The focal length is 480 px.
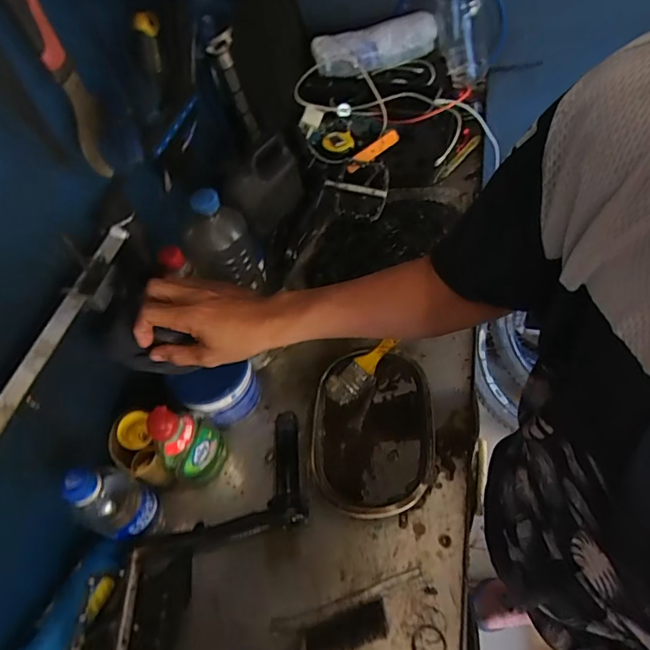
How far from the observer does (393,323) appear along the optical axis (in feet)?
1.638

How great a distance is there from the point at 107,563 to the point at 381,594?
30.3 centimetres

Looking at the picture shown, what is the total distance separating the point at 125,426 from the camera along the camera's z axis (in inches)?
22.61

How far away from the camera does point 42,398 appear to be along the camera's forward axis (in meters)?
0.506

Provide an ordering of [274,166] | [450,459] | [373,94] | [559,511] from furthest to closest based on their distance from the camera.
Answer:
[373,94], [274,166], [450,459], [559,511]

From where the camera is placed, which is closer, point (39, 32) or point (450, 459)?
point (39, 32)

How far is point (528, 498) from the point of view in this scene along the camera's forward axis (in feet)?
1.671

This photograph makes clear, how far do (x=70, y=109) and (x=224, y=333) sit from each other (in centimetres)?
26.9

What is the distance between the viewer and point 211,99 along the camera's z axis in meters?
0.660

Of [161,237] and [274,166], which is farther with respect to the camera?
[274,166]

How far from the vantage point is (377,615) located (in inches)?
19.83

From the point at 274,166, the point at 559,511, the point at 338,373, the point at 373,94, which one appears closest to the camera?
the point at 559,511

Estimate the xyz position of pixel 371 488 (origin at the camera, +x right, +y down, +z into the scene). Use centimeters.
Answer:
(5.6, 19.5, 57.5)

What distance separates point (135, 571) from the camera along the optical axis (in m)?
0.535

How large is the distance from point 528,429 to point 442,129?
60.9cm

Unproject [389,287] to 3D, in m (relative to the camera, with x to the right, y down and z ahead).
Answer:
(0.068, -0.039, 0.490)

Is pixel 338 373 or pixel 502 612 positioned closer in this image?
pixel 338 373

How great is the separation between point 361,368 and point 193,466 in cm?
24.1

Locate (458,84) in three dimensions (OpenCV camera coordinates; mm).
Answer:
(276, -498, 959)

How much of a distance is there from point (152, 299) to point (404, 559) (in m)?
0.391

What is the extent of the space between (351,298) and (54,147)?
327 millimetres

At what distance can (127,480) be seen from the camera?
540 mm

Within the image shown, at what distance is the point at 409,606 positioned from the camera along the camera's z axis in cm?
51.3
